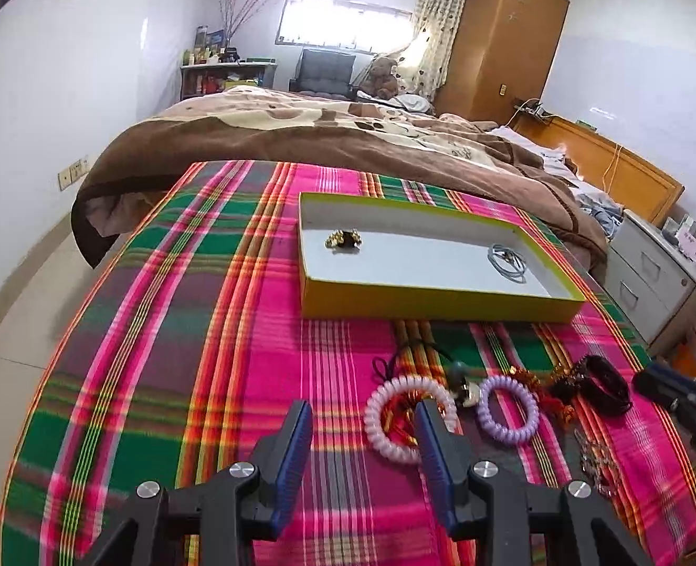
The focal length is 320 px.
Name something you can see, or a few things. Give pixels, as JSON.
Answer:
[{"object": "pink coil hair tie", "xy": [405, 418]}]

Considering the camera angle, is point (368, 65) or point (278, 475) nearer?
point (278, 475)

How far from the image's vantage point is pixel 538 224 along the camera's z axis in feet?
1.69

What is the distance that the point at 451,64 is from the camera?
7.500ft

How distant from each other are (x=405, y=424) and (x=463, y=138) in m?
1.36

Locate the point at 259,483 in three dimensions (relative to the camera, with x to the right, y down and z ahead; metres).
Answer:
(-0.024, 0.051, 0.070)

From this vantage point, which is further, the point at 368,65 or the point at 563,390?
the point at 368,65

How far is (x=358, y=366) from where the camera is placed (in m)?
0.20

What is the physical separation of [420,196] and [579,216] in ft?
2.77

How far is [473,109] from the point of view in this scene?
79.05 inches

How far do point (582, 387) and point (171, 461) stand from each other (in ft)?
0.98

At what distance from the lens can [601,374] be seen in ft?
0.73

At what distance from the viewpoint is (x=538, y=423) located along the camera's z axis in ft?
0.57

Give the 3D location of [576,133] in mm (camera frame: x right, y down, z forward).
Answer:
(1379, -989, 1477)

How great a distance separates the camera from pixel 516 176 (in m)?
1.03

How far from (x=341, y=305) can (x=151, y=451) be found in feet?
0.50

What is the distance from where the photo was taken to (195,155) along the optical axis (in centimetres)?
67.7

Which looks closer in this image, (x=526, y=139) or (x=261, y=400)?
(x=261, y=400)
